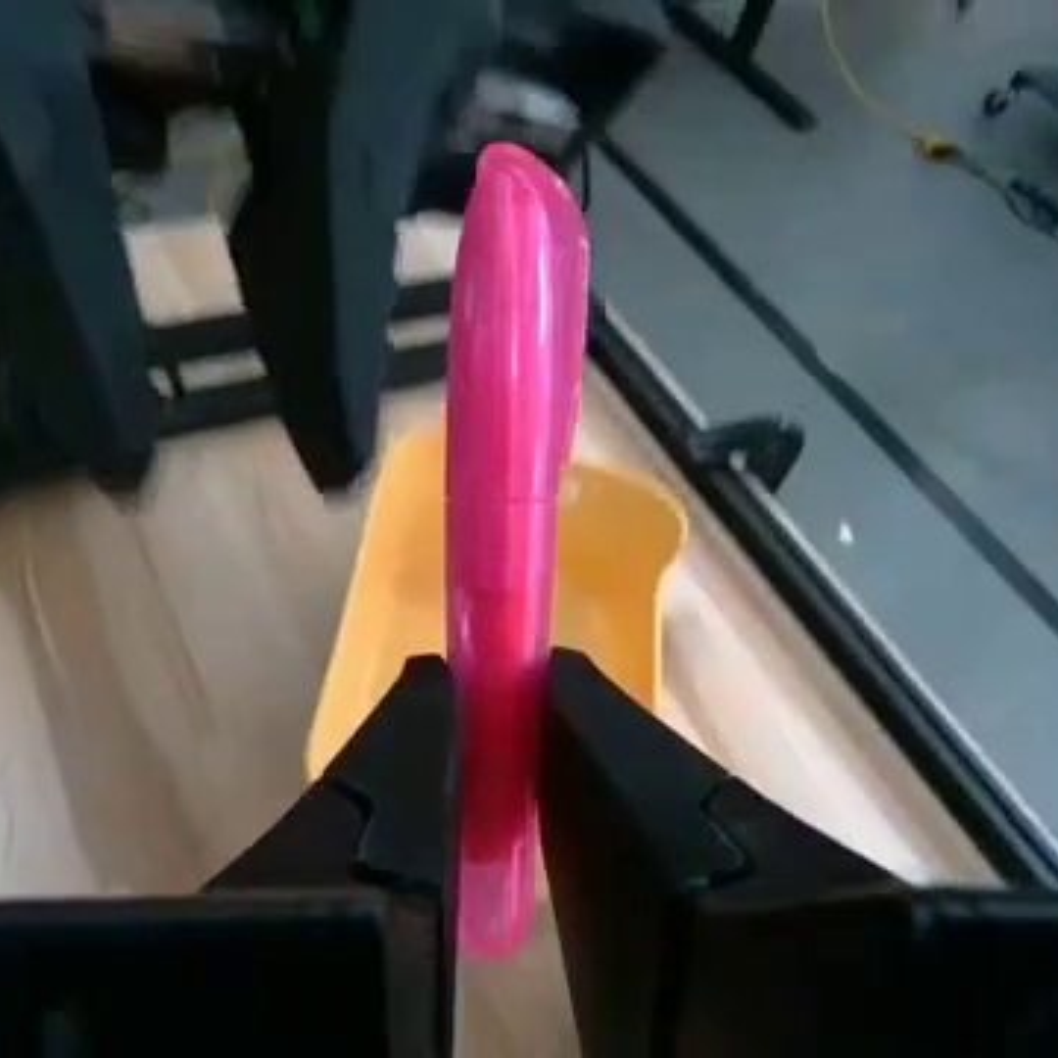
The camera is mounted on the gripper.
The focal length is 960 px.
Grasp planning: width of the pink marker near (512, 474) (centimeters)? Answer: about 1.2 cm
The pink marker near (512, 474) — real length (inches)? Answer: about 3.4 in
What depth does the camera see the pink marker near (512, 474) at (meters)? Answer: about 0.099 m
